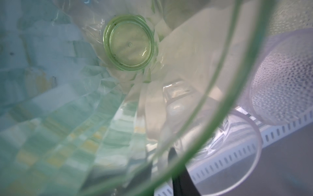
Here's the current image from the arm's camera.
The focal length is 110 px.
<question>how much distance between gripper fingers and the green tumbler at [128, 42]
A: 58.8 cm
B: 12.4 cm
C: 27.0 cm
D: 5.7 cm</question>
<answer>B: 12.4 cm</answer>
